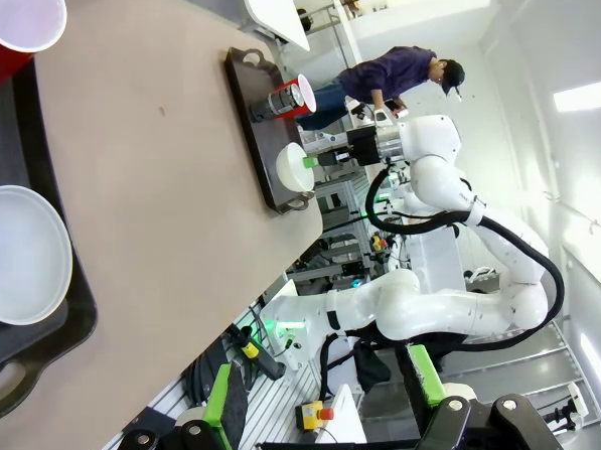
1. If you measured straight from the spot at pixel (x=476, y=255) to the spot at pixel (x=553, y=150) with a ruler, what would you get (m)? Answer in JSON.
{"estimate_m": 1.39}
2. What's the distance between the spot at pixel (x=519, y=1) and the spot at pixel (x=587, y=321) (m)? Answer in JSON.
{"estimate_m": 3.35}
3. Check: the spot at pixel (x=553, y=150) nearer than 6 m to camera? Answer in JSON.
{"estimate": true}
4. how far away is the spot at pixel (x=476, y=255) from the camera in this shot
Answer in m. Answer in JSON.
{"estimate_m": 3.49}
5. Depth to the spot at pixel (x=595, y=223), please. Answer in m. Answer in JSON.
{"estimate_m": 2.55}
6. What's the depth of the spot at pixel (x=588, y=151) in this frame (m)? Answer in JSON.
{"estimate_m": 2.50}
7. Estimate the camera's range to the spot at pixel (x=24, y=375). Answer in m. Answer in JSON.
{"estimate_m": 0.26}
